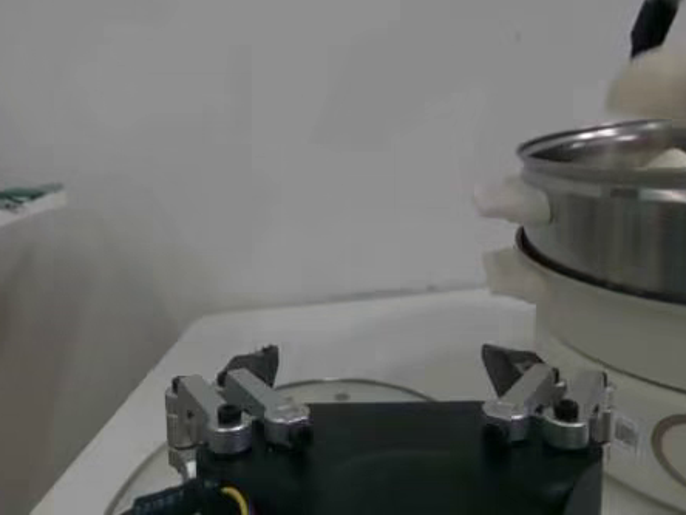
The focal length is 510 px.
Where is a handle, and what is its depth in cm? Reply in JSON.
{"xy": [513, 201], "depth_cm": 34.7}
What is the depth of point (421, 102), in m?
0.650
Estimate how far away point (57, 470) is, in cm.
86.3
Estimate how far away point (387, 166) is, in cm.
67.6
